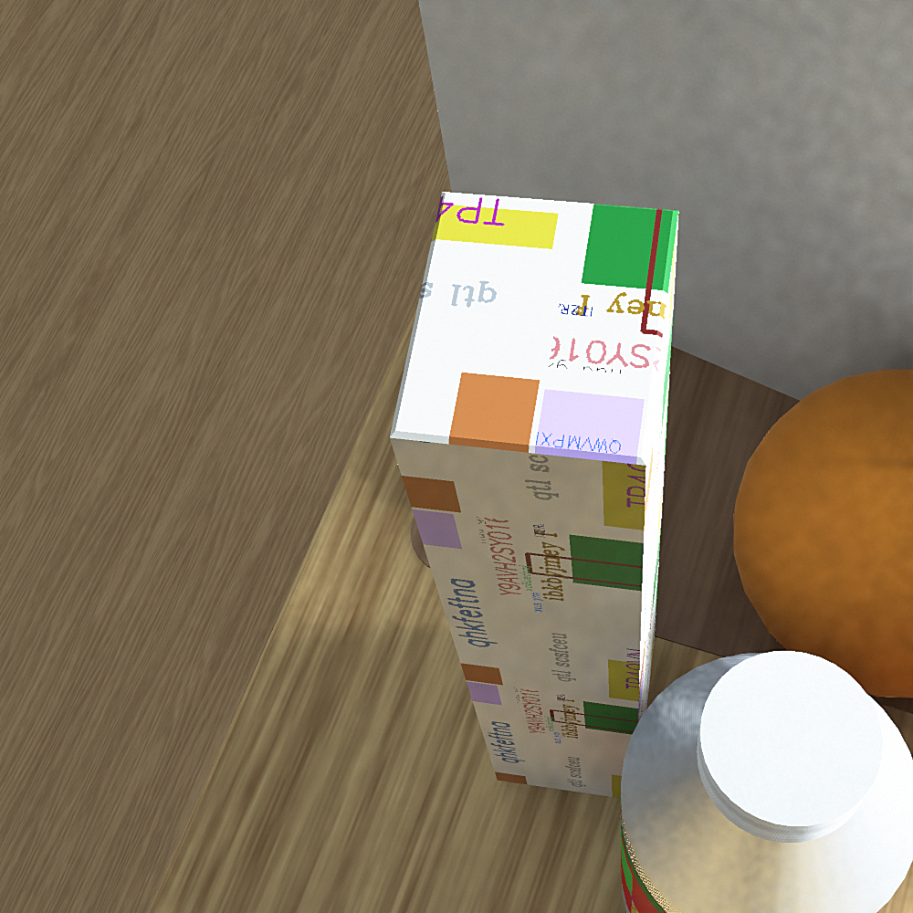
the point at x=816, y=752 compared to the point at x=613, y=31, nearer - The point at x=816, y=752
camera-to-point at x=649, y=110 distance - 34.3 centimetres
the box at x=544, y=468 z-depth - 20.5 centimetres
